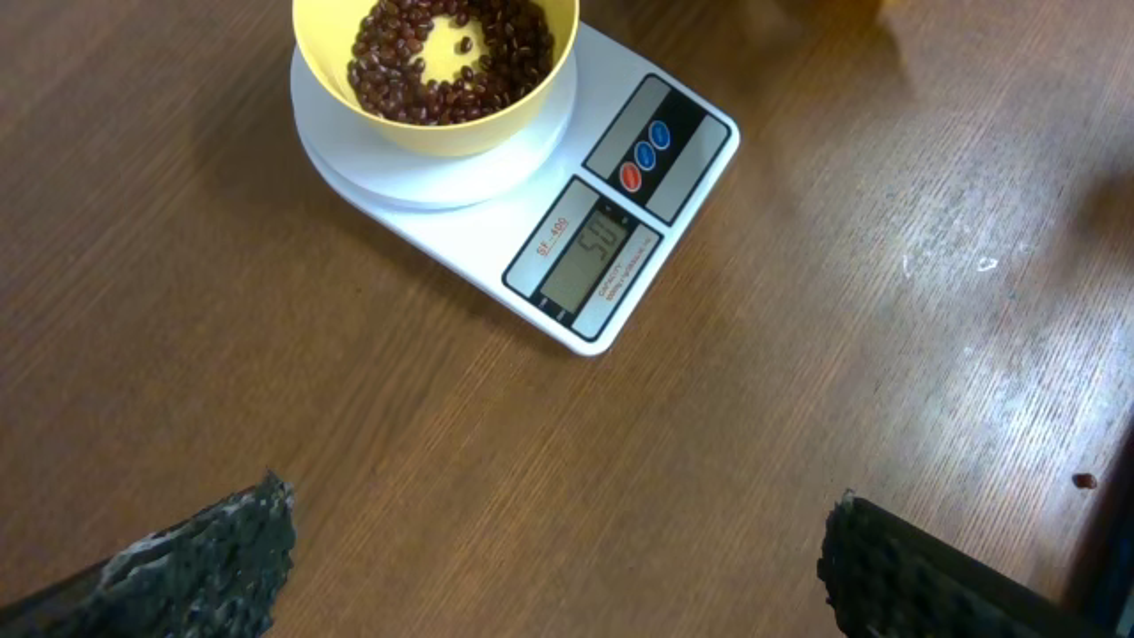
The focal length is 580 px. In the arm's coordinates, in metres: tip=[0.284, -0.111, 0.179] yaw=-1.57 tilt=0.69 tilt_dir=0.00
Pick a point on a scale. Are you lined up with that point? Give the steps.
Scale: pixel (603, 248)
Going straight down, the gripper lands at: (566, 481)
Gap right in the image ~ 0.017 m
Gap up in the image ~ 0.113 m
Image right, in the arm's axes = (cos(yaw), sin(yaw)) = (cos(-1.57), sin(-1.57)) = (0.001, -1.000)
Image up, in the arm's axes = (-sin(yaw), cos(yaw)) = (1.000, 0.001)
Move = gap right * image right + gap up * image up = 0.017 * (0.001, -1.000) + 0.113 * (1.000, 0.001) = (0.113, -0.017) m
Target = tip + move = (0.284, -0.111) + (0.113, -0.017) = (0.397, -0.128) m
Distance to move = sqrt(0.113**2 + (-0.017)**2) = 0.114 m
Lined up (within 0.02 m)? 0.114 >= 0.02, so no
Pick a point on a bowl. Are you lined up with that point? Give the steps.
Bowl: pixel (434, 137)
Going straight down, the gripper lands at: (566, 481)
Gap right in the image ~ -0.055 m
Gap up in the image ~ 0.137 m
Image right, in the arm's axes = (cos(yaw), sin(yaw)) = (cos(-1.57), sin(-1.57)) = (0.001, -1.000)
Image up, in the arm's axes = (-sin(yaw), cos(yaw)) = (1.000, 0.001)
Move = gap right * image right + gap up * image up = -0.055 * (0.001, -1.000) + 0.137 * (1.000, 0.001) = (0.137, 0.055) m
Target = tip + move = (0.284, -0.111) + (0.137, 0.055) = (0.421, -0.056) m
Distance to move = sqrt(0.137**2 + 0.055**2) = 0.148 m
Lined up (within 0.02 m)? 0.148 >= 0.02, so no
